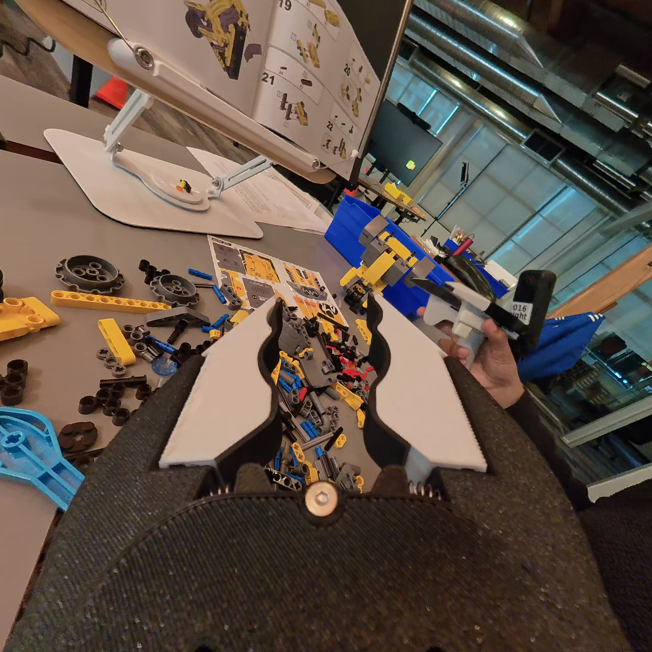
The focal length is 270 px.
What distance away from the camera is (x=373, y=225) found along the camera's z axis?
0.449 metres

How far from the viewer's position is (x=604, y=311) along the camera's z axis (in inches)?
188.66

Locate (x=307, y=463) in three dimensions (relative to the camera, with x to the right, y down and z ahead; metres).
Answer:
(-0.015, 0.107, 0.213)

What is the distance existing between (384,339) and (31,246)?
26.9cm

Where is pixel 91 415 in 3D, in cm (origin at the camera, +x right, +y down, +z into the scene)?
(-13.4, 5.1, 15.6)

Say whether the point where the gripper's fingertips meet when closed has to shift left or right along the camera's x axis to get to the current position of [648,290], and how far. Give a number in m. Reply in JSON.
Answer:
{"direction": "right", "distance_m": 5.790}

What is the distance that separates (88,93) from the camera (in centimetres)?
136.0

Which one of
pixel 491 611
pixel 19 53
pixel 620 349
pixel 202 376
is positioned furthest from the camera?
pixel 620 349

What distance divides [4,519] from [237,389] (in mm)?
127

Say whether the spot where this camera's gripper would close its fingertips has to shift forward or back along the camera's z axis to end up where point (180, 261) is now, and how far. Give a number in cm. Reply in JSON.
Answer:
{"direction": "forward", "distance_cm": 13.7}

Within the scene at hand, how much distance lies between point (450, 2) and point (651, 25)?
220.8cm

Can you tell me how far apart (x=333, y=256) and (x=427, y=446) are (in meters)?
0.550

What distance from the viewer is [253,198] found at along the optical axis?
0.535 meters

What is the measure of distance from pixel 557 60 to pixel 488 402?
202.46 inches

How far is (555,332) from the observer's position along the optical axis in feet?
5.524

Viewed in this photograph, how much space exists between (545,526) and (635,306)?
7.478m

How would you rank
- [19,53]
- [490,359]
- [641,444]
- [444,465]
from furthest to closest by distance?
[641,444] > [19,53] > [490,359] > [444,465]

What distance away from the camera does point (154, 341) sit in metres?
0.201

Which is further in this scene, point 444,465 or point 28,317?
point 28,317

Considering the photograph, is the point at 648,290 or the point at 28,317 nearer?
the point at 28,317

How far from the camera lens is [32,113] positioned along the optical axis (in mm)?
308

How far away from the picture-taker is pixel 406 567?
1.72 inches

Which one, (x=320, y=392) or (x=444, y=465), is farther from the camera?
(x=320, y=392)

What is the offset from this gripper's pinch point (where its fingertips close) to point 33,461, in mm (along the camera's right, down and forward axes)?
(-132, 76, -29)

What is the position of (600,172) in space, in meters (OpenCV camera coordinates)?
(4.392, -2.453, 4.376)

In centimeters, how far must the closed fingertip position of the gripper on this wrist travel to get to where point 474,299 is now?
25.8

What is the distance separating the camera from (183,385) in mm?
81
